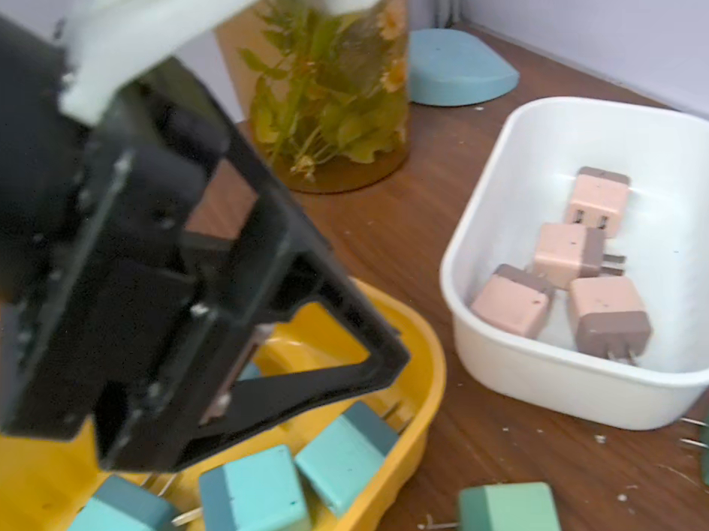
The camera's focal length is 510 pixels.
From where the picture was taken, the spot at pixel (28,384) is about eleven centimetres away.
Looking through the camera, the spot at pixel (568,382) is about twenty-five centimetres away.
The spot at pixel (22,486) has a depth from the camera of twenty-five centimetres.
The spot at pixel (66,252) has a depth from the camera of eleven centimetres.
Measured in 3D, the distance from the spot at pixel (692,48) to the spot at pixel (445,464) is forty-seven centimetres.
The spot at pixel (445,464) appears at a camera distance of twenty-eight centimetres.
